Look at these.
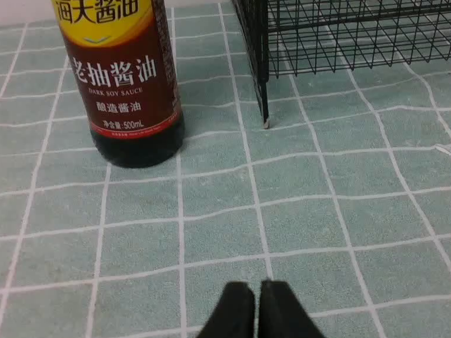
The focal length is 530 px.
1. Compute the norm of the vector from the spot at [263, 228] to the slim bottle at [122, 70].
11.9 cm
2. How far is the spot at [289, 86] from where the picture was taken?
41.6 cm
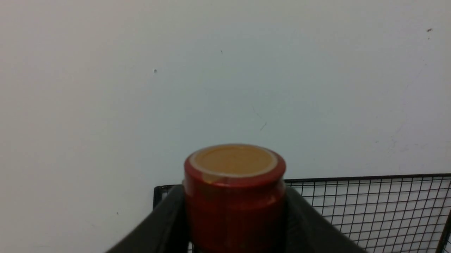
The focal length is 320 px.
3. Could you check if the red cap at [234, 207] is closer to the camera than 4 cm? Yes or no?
no
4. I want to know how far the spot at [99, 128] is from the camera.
28.8 cm
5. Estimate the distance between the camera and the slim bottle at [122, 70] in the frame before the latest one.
30.3 cm
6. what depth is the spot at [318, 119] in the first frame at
38.1 cm
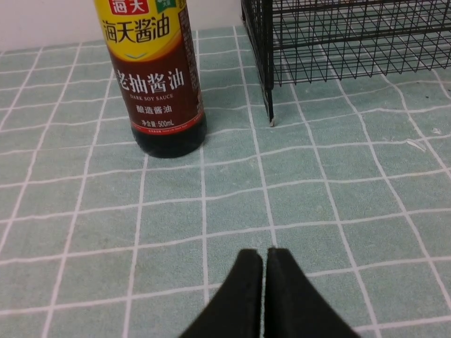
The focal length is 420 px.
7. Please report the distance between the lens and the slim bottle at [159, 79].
30.5 cm
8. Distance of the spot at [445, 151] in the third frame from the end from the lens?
34.5 cm
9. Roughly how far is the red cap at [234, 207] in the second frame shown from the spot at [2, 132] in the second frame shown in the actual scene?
27.2 cm
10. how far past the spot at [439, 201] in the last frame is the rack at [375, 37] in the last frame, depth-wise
19.6 cm
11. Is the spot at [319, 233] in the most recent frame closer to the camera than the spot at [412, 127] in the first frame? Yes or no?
yes
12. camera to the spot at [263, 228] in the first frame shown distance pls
30.2 cm
